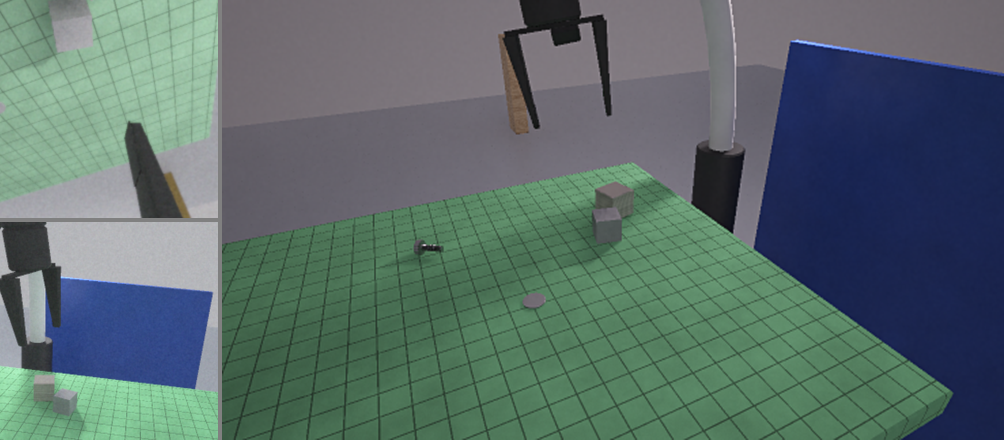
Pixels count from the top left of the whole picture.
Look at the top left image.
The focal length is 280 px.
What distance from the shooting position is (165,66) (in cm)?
35.3

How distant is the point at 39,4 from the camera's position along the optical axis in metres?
0.240

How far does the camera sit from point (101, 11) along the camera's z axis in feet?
0.867

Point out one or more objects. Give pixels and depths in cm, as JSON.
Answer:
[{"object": "block", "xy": [71, 23], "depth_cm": 22.6}]

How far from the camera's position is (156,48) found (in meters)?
0.323

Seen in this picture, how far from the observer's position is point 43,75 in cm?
30.8

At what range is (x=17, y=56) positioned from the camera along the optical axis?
27.7 centimetres
